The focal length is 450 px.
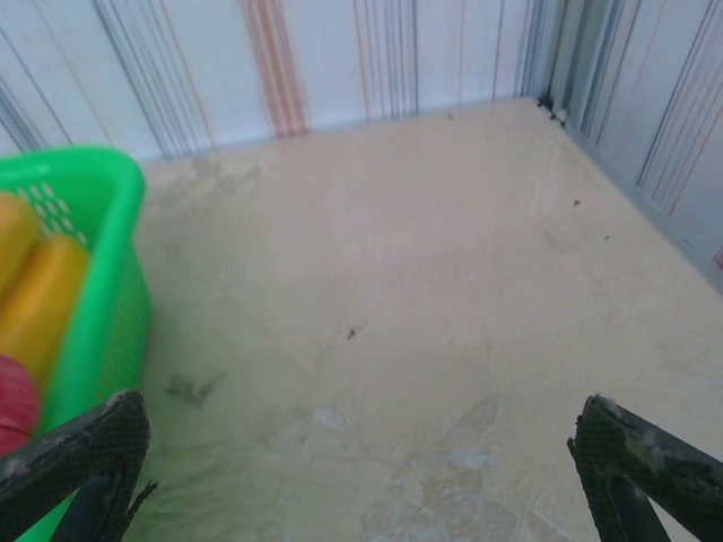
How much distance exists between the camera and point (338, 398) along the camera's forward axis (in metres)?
0.244

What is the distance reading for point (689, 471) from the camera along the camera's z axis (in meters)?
0.062

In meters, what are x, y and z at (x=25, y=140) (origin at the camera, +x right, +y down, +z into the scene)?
(-0.343, -0.131, 0.454)

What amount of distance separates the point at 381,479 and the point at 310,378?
6.9 cm

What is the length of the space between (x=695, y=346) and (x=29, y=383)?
305 mm

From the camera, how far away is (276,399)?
248 millimetres

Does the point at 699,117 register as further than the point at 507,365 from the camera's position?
Yes

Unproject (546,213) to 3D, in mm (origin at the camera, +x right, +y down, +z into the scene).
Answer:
(141, -41, 333)

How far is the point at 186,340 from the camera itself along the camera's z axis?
28.4 centimetres

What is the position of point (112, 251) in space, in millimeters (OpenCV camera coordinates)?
(-111, -8, 198)

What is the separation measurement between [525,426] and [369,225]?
0.183 m

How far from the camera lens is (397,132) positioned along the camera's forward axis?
447 mm

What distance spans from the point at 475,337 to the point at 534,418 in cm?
5.6

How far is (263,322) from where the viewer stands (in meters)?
0.287

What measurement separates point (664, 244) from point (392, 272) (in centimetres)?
18.5

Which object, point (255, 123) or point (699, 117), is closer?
point (699, 117)

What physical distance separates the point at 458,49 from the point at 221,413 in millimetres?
407

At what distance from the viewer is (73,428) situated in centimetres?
7.4

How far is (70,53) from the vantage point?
0.406m

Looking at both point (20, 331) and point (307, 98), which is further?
point (307, 98)

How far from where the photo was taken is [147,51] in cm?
41.4

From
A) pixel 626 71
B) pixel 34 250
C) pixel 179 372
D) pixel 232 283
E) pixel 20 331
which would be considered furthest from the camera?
pixel 626 71

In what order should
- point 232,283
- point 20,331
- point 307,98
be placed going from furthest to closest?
point 307,98
point 232,283
point 20,331
